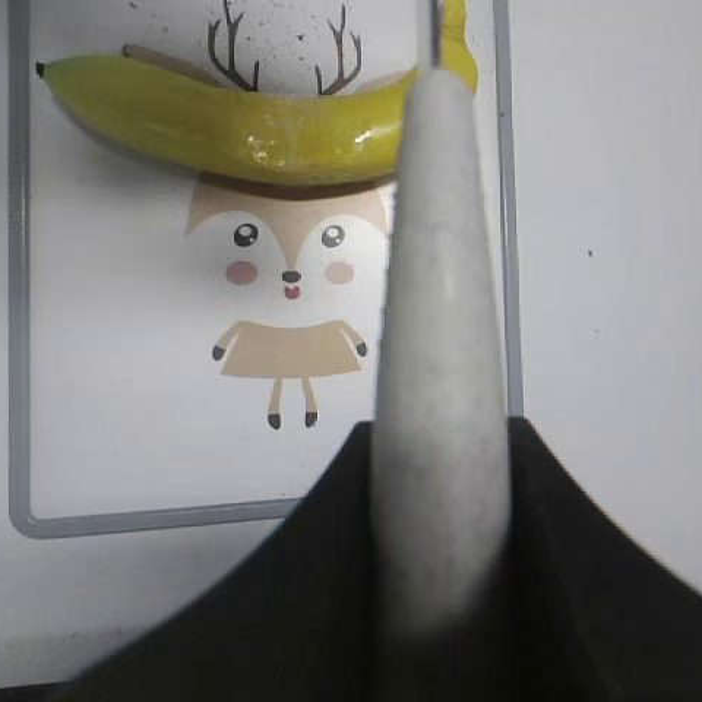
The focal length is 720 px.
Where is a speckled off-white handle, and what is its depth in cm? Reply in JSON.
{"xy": [440, 483], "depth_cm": 8.9}
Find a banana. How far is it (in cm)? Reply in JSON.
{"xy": [281, 139], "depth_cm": 29.9}
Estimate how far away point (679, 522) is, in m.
0.361
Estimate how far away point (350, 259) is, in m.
0.331
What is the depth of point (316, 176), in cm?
30.8
